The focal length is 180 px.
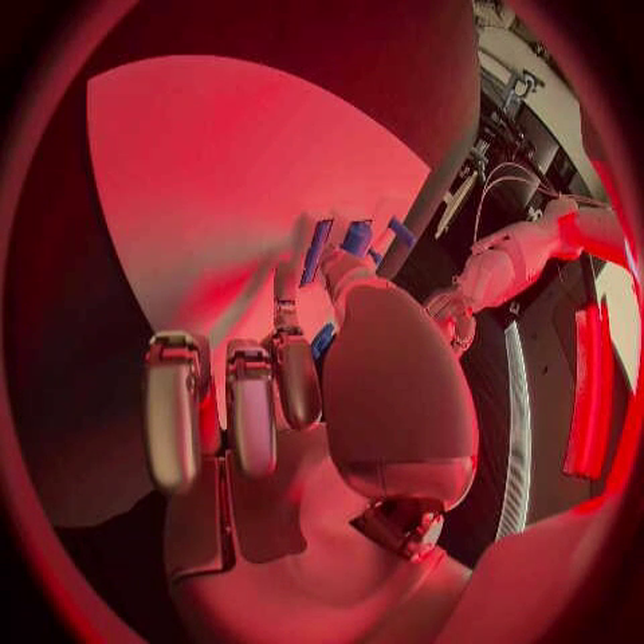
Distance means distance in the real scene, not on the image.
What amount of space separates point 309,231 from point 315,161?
0.135 feet

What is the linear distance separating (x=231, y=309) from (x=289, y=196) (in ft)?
0.24

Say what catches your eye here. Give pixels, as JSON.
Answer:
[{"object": "block", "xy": [318, 250]}]

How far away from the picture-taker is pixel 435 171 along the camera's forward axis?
0.26m

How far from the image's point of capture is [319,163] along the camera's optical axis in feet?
0.32

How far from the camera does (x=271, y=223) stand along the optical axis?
4.06 inches

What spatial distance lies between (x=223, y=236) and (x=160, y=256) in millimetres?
34

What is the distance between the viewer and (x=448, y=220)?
1140mm

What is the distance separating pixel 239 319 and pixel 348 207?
123 mm

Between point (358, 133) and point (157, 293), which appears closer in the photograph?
point (157, 293)

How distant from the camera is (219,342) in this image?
0.13 metres

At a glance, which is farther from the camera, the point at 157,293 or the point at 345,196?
the point at 345,196

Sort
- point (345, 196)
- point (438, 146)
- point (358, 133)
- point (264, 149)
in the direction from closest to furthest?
point (264, 149) < point (358, 133) < point (345, 196) < point (438, 146)

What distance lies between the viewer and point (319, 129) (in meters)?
0.08

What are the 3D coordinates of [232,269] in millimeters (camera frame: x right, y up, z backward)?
(-52, 25, -102)

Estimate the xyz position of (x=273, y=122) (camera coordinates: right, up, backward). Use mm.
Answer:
(-20, 73, -62)

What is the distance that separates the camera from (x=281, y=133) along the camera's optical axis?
68 millimetres

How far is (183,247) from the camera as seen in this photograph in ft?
0.23
